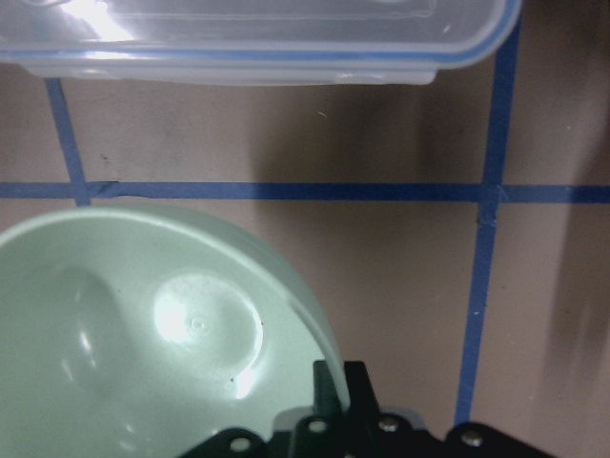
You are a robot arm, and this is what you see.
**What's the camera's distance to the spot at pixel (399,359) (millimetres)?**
282

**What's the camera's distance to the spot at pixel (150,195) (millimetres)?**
264

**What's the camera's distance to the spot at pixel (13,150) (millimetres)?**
264

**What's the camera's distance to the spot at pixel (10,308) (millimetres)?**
146

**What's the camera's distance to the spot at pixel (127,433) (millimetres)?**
176

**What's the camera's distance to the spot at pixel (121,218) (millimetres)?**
135

